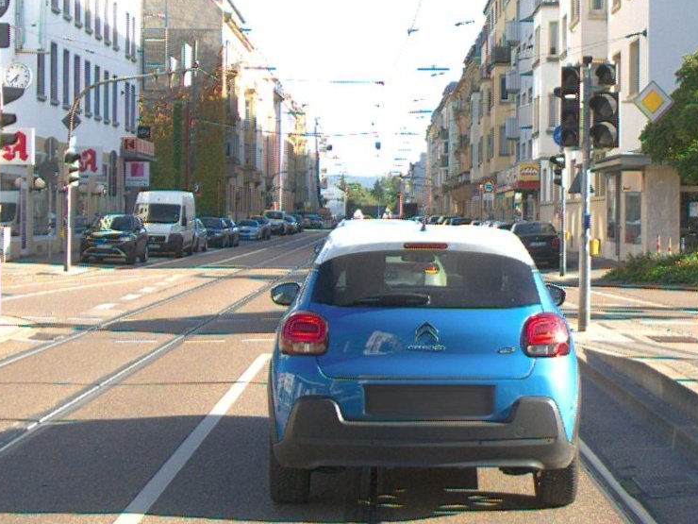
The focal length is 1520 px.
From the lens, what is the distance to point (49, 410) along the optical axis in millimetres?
12299

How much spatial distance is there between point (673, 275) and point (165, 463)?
29518 millimetres

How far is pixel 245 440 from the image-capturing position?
10.5m

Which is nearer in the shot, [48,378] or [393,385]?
[393,385]

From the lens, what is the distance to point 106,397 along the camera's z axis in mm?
13132

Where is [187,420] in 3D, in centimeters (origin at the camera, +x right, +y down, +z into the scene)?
(-120, 112, 1144)

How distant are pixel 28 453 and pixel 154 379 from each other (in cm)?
451

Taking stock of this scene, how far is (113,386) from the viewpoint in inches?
552

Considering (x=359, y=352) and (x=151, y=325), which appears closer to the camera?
(x=359, y=352)

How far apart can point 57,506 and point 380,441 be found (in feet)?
5.92

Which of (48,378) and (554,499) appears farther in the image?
(48,378)

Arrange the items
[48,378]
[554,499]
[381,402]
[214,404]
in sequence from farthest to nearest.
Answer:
[48,378]
[214,404]
[554,499]
[381,402]

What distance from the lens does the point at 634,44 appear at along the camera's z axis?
4975 cm

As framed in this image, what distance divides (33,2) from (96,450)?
41.5 meters

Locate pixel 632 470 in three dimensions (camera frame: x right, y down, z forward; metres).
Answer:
(1.76, 1.23, 9.44)

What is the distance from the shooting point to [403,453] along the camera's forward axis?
7.66 meters

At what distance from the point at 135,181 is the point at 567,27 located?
20578 millimetres

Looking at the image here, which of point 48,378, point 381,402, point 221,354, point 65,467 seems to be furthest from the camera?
point 221,354

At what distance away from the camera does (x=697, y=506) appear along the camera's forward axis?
8271 mm

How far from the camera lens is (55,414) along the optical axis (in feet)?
39.8

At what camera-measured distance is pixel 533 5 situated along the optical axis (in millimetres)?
78501

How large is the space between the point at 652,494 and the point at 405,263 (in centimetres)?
201

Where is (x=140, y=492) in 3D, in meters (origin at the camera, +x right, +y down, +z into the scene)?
(-1.14, 1.20, 8.48)
